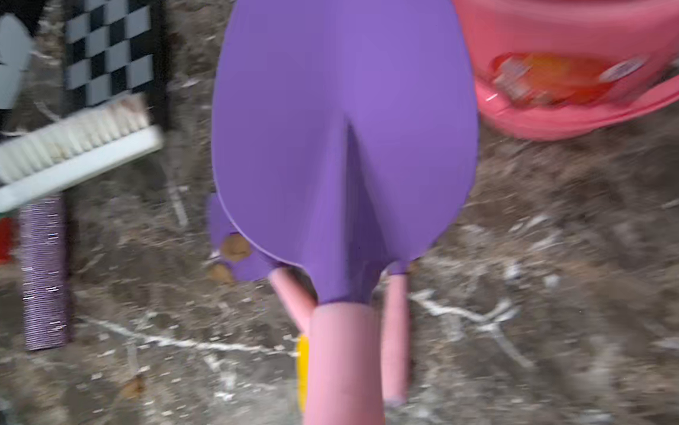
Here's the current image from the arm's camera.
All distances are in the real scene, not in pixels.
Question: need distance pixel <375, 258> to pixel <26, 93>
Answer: 69.8 cm.

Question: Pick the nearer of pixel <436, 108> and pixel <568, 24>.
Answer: Pixel <436, 108>.

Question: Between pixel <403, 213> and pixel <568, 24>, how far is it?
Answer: 15.5 cm.

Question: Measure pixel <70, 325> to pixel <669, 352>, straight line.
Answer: 60.9 cm.

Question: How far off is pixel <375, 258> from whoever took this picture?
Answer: 10.4 cm.

